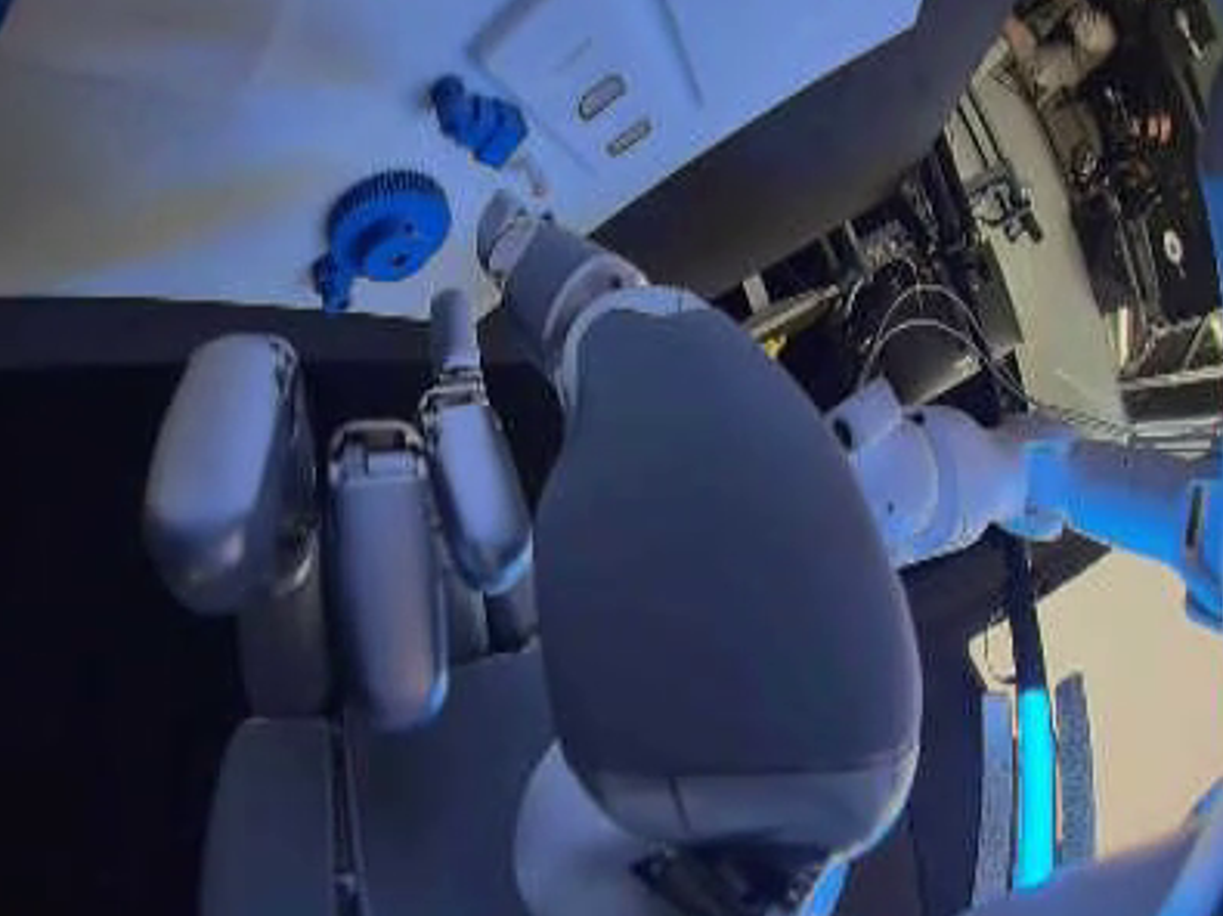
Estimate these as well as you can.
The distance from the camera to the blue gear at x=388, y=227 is 17.5 centimeters.
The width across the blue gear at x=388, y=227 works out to 4.5 centimeters.
